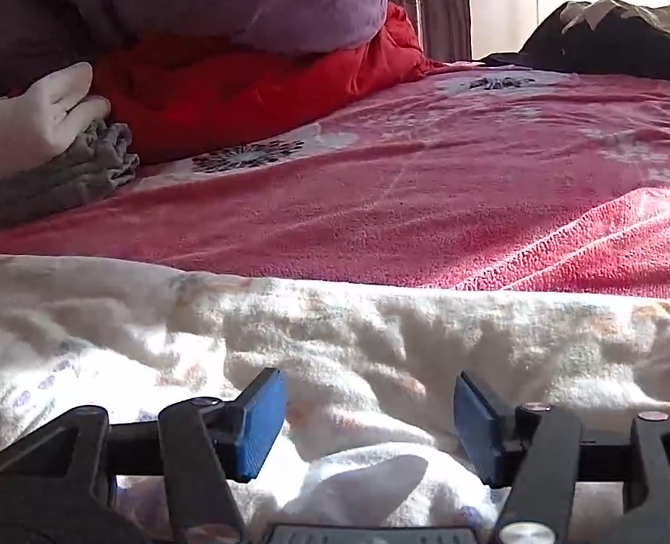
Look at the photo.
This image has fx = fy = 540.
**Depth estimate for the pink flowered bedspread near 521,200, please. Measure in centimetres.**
35.7 centimetres

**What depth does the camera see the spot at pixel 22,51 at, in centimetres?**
64.6 centimetres

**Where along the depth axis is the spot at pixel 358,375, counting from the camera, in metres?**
0.193 metres

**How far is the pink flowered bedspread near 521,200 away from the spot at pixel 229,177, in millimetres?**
248 millimetres

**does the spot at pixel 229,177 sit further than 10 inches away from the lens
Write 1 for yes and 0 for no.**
1

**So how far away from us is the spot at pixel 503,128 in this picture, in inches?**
21.1 inches

